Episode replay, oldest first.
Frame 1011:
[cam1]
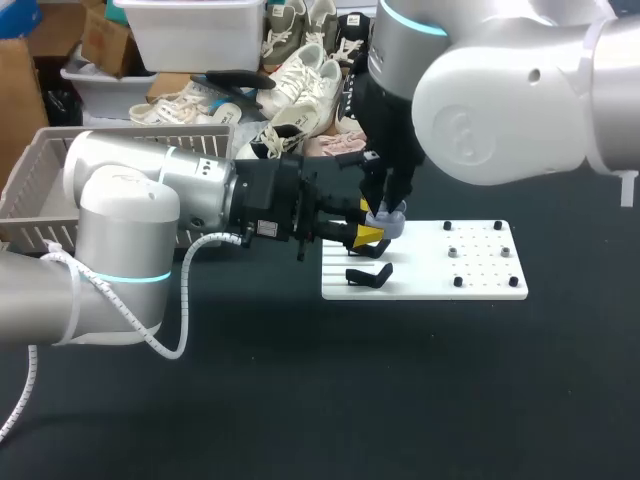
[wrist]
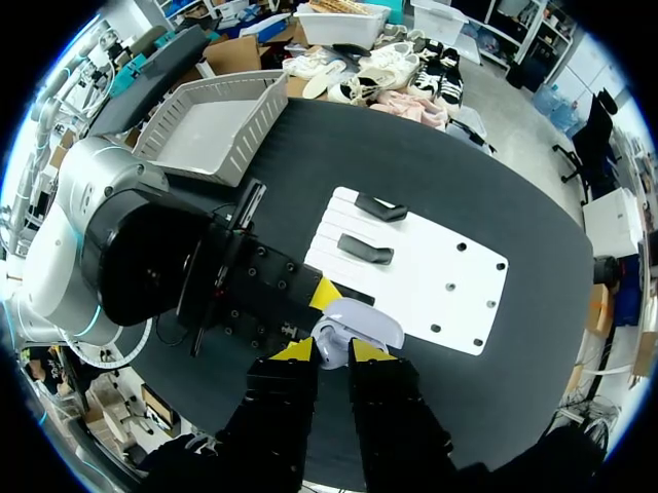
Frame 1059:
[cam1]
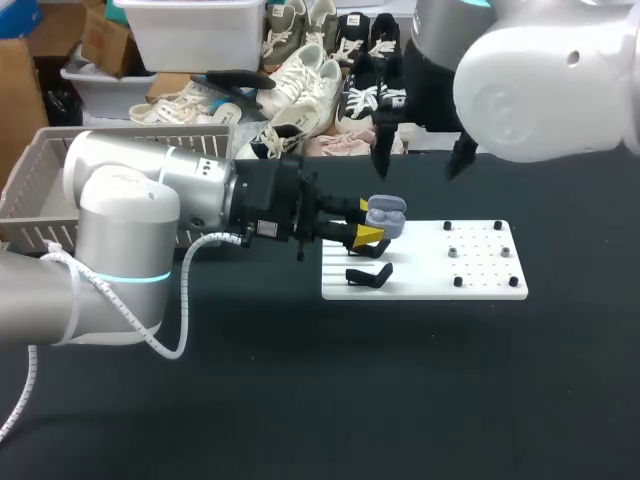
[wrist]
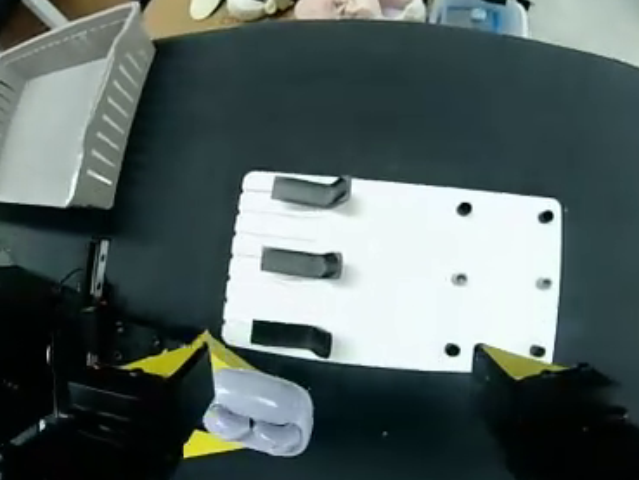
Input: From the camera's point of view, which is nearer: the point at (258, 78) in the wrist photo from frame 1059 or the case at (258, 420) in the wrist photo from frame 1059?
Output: Going with the case at (258, 420) in the wrist photo from frame 1059.
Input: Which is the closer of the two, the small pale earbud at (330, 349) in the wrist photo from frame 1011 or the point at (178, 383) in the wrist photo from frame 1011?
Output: The small pale earbud at (330, 349) in the wrist photo from frame 1011, it seems.
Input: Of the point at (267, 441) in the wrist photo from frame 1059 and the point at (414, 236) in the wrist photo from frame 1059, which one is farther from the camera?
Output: It would be the point at (414, 236) in the wrist photo from frame 1059.
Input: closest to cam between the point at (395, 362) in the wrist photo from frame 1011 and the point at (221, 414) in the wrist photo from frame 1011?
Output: I'd say the point at (395, 362) in the wrist photo from frame 1011.
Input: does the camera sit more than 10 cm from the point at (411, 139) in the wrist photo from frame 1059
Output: Yes
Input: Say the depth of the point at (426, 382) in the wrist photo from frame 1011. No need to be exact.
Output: That's 26 cm.
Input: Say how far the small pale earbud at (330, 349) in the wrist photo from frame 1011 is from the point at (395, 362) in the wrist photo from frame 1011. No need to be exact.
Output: They're about 4 cm apart.
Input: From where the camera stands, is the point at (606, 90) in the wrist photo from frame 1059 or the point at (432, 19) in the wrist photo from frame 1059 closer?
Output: That would be the point at (606, 90) in the wrist photo from frame 1059.
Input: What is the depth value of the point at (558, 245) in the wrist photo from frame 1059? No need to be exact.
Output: Its depth is about 28 cm.
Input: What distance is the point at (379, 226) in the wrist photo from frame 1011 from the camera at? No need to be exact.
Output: Roughly 29 cm from the viewpoint.
